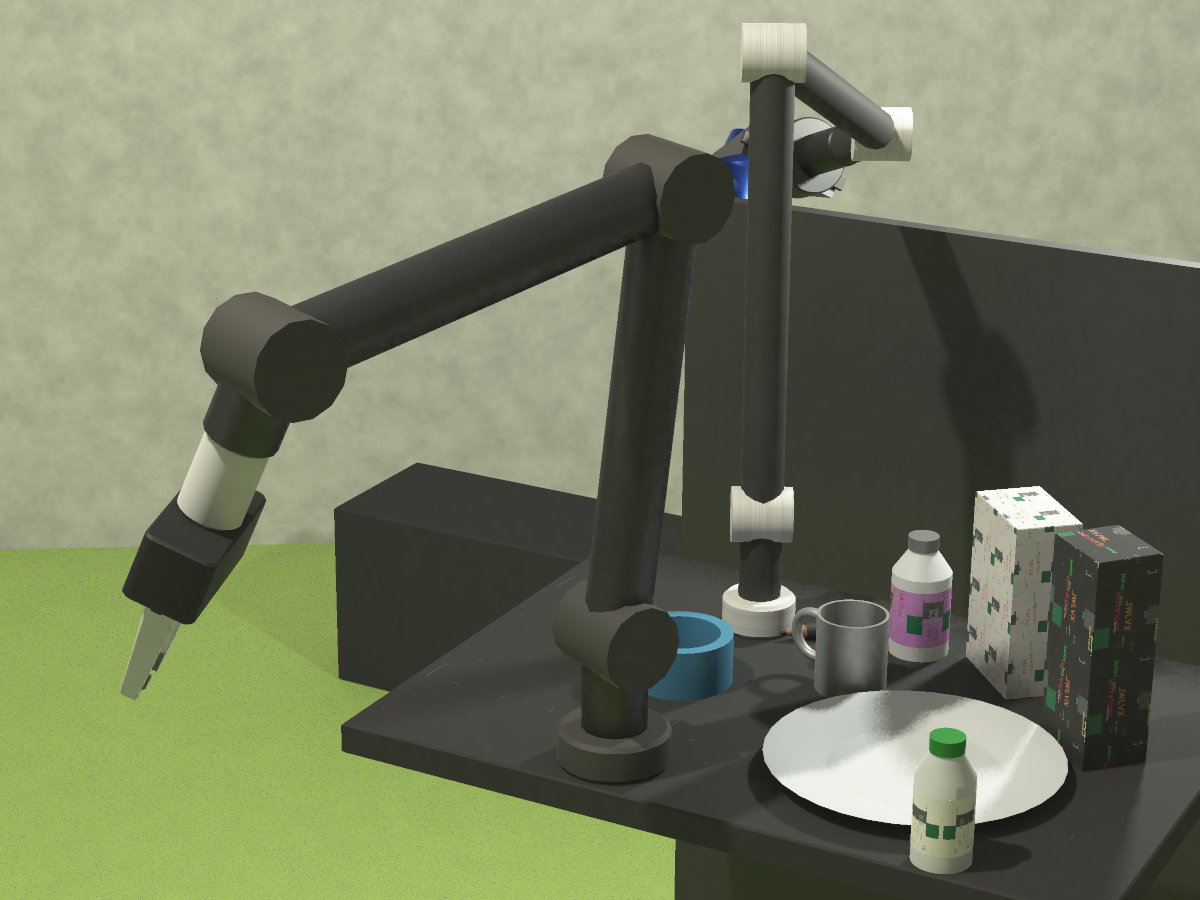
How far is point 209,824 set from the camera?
4114mm

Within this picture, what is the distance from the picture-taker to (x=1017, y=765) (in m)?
2.372

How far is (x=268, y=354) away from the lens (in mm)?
1917

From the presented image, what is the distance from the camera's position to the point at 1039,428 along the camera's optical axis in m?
2.815

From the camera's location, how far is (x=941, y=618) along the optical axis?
258.9 centimetres

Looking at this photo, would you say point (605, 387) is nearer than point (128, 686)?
No

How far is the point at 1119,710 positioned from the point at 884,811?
24.8 centimetres

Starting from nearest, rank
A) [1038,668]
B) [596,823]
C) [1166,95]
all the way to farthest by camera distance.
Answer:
[1038,668] → [596,823] → [1166,95]

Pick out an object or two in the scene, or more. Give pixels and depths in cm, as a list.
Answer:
- plate (890,739): 242.8 cm
- bottle (920,601): 257.6 cm

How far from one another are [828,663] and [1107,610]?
0.295 m

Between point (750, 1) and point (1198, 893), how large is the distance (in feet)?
7.957

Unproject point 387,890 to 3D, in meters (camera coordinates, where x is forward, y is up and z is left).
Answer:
(3.926, -0.645, 0.311)

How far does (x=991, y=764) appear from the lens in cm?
238.2

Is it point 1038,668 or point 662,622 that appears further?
point 1038,668

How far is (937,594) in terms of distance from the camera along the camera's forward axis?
2577 millimetres

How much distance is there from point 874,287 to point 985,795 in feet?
2.344

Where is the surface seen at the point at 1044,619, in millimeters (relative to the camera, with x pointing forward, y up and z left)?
(2499, -158, -414)

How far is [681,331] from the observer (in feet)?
7.421
